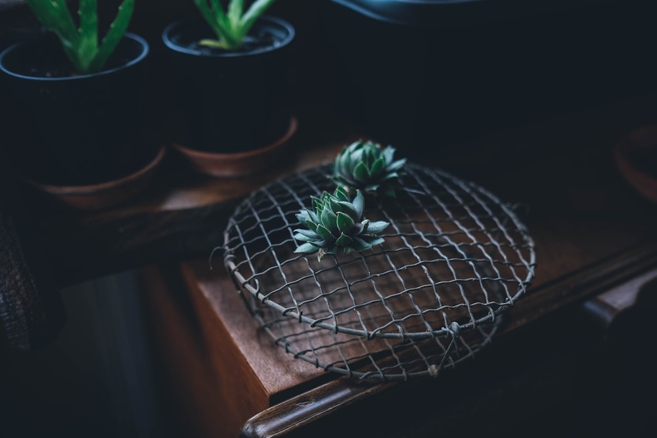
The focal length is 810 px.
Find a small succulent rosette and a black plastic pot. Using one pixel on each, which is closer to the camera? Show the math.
Small succulent rosette: pixel (337, 225), depth ≈ 52.4 cm
Black plastic pot: pixel (228, 87), depth ≈ 63.8 cm
Depths: 52.4 < 63.8
Closer to the camera: small succulent rosette
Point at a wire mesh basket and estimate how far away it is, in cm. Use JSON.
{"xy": [385, 281], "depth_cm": 65.7}
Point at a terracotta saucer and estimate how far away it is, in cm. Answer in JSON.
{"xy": [104, 189], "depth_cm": 63.3}
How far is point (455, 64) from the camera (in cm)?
63.5
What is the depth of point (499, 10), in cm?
61.6
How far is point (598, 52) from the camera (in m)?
0.705
